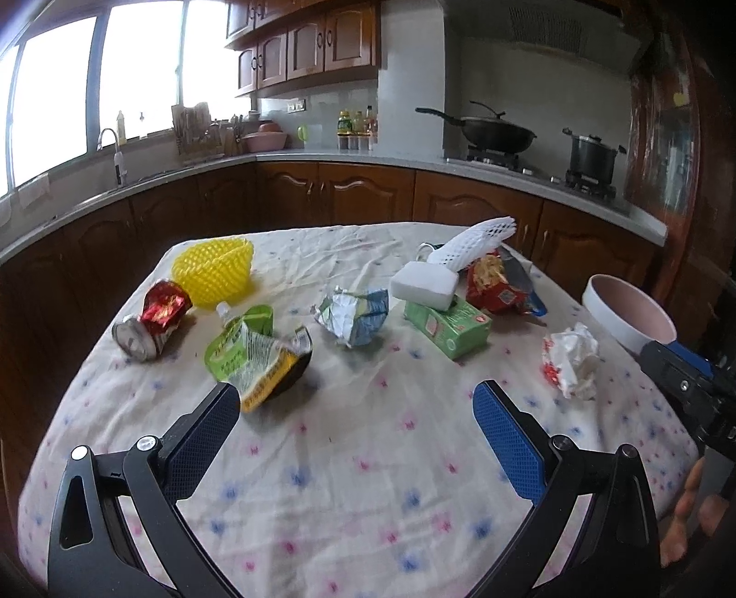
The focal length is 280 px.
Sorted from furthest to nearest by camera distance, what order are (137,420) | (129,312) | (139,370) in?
(129,312), (139,370), (137,420)

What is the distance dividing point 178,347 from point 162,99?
6.381 ft

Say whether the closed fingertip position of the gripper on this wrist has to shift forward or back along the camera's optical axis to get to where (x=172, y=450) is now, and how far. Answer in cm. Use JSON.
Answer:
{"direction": "back", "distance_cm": 7.0}

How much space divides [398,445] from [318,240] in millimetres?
384

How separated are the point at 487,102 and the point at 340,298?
1.39 m

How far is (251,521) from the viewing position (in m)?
0.13

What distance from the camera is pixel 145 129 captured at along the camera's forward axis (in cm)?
111.7

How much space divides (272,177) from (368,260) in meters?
1.14

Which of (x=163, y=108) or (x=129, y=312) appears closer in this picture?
(x=129, y=312)

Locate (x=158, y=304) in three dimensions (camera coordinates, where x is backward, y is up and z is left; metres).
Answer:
(-0.272, -0.002, 0.226)

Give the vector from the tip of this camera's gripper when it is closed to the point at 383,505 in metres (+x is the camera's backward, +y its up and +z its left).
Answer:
(-0.010, -0.089, -0.018)

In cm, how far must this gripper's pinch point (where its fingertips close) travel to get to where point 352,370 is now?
11.1

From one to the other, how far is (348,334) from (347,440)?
8.3 centimetres

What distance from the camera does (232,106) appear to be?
1.60 metres

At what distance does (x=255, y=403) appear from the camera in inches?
7.05

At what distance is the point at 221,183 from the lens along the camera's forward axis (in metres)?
1.21

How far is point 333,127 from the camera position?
4.933 feet

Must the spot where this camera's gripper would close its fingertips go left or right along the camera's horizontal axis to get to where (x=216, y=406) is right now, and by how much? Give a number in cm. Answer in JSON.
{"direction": "left", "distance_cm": 4.8}

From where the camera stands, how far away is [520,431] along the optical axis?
0.07 meters

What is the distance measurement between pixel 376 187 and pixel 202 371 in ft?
3.18

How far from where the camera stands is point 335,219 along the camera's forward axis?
1204mm

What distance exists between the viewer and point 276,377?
0.615 ft

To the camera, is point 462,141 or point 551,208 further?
point 462,141

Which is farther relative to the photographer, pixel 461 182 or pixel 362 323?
pixel 461 182

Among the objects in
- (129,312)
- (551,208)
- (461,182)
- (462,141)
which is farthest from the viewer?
(462,141)

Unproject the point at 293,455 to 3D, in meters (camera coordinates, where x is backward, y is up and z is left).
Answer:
(-0.170, -0.103, 0.041)

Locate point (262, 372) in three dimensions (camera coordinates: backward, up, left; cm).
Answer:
(-19.9, -5.1, 6.8)
